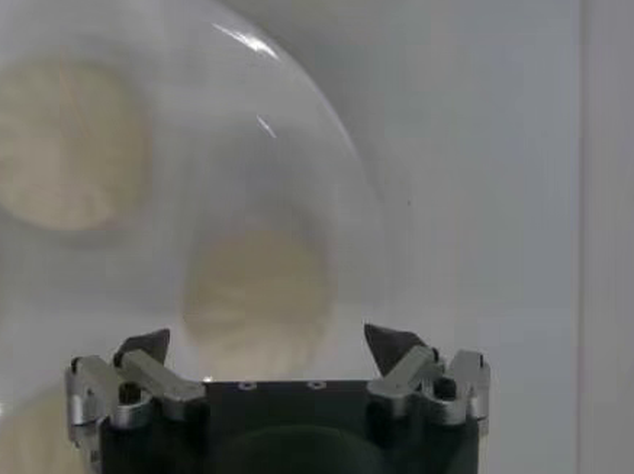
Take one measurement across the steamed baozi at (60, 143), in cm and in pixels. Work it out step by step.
Real size: about 8.2 cm
Edge pixels: (60, 60), (60, 229)
Size in pixels = 229 - 60 = 169 px
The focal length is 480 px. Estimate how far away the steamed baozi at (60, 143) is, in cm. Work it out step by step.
Depth = focal length * real size / size in pixels = 480 * 8.2 / 169 = 23.3 cm
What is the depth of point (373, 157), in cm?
29.0
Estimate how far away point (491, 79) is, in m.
0.315
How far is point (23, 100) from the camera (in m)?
0.228
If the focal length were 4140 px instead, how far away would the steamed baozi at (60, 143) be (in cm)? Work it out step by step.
Depth = focal length * real size / size in pixels = 4140 * 8.2 / 169 = 200.9 cm
